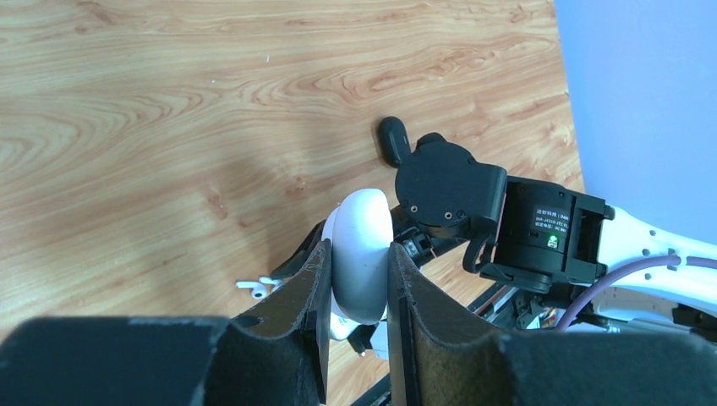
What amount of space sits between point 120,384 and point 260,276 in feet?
1.189

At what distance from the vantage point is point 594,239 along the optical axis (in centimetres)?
27.1

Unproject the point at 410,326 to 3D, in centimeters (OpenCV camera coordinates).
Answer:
(1.0, 2.7, 8.2)

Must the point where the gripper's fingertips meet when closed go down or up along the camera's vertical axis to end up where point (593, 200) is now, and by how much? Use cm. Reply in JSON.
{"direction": "up", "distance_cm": 2.2}

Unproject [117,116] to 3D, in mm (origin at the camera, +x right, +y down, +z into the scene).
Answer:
(-206, -75, 302)

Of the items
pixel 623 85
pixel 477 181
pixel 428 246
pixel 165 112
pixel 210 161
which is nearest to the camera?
pixel 477 181

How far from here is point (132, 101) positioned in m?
0.308

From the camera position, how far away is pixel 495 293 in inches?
24.86

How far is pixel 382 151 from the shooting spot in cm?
47.1

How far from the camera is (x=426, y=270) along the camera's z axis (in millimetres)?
525

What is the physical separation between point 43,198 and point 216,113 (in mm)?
152

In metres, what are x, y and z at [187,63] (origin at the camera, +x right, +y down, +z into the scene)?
(-0.164, -0.132, 0.335)

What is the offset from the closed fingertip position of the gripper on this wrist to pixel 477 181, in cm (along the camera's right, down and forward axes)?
(7.1, -3.3, 7.6)

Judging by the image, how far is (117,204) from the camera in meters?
0.302

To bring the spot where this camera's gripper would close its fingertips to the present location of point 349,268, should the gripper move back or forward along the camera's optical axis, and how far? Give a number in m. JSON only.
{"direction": "back", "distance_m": 0.019}

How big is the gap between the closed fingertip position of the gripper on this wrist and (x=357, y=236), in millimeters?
18

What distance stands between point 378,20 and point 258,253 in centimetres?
33.0

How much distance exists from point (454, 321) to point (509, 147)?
2.092ft

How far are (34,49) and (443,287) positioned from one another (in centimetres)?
51.7

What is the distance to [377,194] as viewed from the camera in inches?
5.60

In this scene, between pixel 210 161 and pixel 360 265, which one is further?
pixel 210 161

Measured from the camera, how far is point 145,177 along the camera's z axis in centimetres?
31.5

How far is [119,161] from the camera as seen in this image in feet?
0.996

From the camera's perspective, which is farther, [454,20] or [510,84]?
[510,84]

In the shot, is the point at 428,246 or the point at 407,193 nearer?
the point at 407,193

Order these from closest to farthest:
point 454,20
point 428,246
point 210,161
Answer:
point 428,246 < point 210,161 < point 454,20

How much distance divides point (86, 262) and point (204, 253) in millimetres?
90
